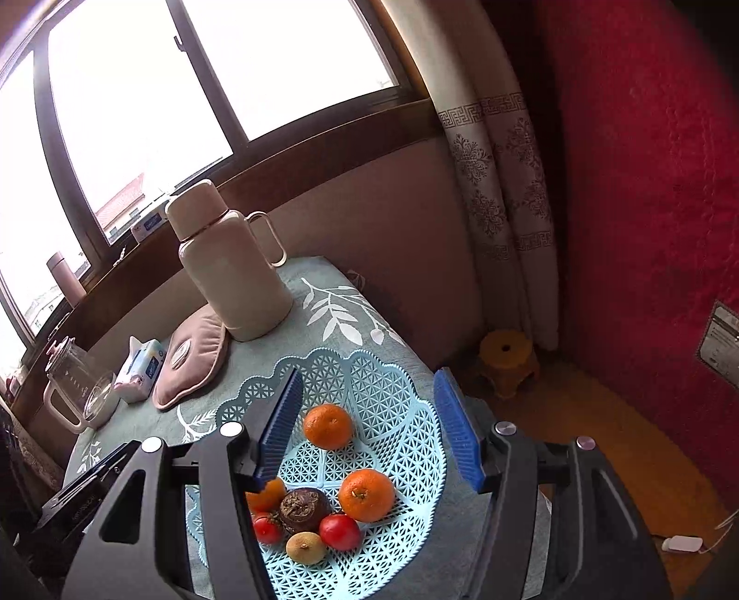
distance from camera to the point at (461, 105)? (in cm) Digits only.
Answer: 55.6
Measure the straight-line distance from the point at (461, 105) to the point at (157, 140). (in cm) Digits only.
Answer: 80.6
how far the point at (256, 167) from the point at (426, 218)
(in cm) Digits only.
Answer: 48.3
